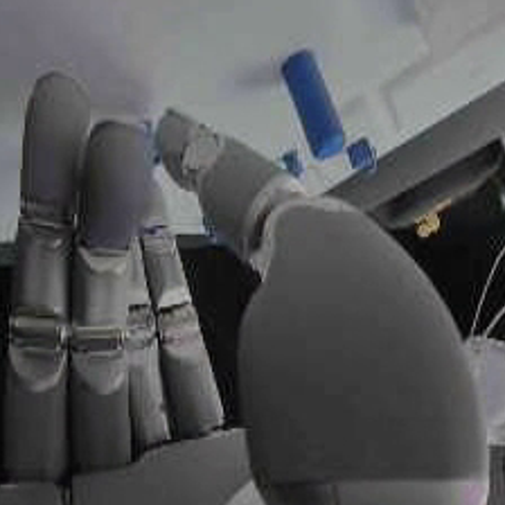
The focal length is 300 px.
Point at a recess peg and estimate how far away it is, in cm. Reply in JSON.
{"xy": [309, 100], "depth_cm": 11.5}
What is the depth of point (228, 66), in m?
0.12
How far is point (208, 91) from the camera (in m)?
0.14
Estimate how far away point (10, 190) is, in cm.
13.2
